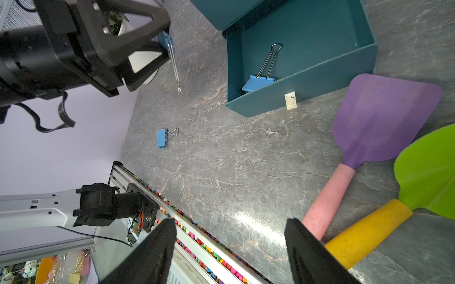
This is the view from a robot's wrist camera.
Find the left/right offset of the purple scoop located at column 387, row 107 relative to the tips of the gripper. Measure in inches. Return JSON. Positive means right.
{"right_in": 6.8}
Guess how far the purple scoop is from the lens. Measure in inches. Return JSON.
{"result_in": 6.8}
